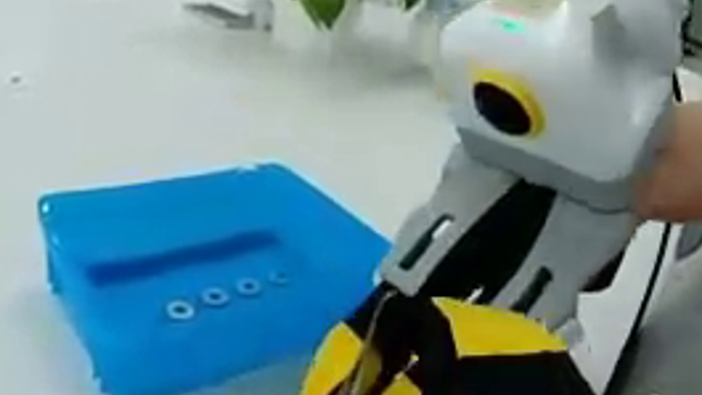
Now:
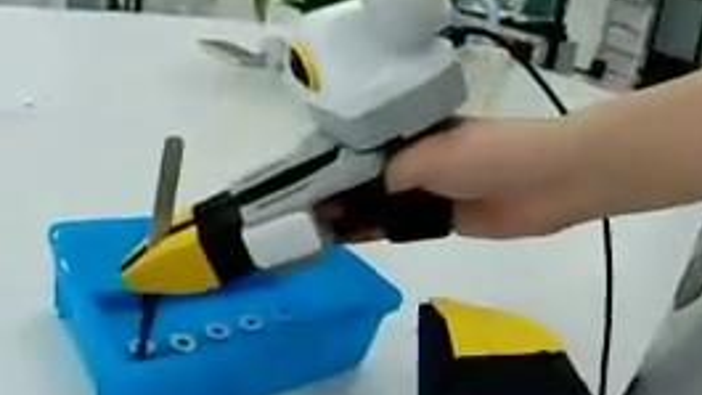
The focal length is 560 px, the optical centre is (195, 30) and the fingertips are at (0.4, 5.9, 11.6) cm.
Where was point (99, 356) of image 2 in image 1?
[94, 329]
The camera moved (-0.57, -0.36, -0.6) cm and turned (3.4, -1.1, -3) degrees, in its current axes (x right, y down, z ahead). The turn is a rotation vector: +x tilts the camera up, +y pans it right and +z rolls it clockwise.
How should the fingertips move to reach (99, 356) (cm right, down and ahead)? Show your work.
Same point in image 1: (94, 329)
Lens distortion: too large to triangulate
Depth by eye ≈ 20.9 cm
Right of the camera ≈ -4.1 cm
Down from the camera ≈ 14.0 cm
Offset = (right, down, depth) − fingertips = (-4.1, 14.0, 20.9) − (0.4, 5.9, 11.6) = (-4.5, 8.1, 9.3) cm
Between the fingers? no
